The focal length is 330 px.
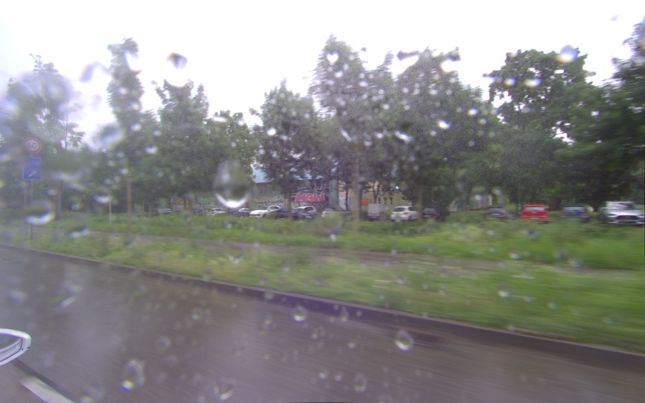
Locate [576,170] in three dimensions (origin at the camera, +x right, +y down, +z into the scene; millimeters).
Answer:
(21721, -3077, 28224)

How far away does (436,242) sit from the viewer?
10.4 m

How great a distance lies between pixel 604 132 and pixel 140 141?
18.8 metres

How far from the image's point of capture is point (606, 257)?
7729mm

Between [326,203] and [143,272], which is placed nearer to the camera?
[143,272]

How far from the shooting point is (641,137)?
1410 cm

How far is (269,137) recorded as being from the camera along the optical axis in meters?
22.4

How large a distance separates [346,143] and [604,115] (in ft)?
35.3

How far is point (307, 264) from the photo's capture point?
7261mm

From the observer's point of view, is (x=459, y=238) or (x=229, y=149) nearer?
(x=459, y=238)

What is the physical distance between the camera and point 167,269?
298 inches

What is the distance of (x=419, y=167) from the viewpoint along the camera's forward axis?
16942 mm

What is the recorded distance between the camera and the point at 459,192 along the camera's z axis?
3369cm

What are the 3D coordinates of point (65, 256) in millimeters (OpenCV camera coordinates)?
(-8044, 1474, 10309)

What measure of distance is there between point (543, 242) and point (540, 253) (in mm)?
338

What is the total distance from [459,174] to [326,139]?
18.9 m

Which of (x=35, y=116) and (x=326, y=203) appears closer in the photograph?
(x=35, y=116)

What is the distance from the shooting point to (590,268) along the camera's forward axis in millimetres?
7734

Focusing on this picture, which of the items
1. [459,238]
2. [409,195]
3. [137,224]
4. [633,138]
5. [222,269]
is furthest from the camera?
[409,195]

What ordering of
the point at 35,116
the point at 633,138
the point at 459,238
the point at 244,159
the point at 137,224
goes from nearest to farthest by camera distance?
the point at 459,238, the point at 633,138, the point at 35,116, the point at 137,224, the point at 244,159

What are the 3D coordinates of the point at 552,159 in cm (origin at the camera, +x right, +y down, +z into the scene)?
(2094, -427, 3015)

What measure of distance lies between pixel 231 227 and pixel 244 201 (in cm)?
3887

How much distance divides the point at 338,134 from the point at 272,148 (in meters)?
11.8
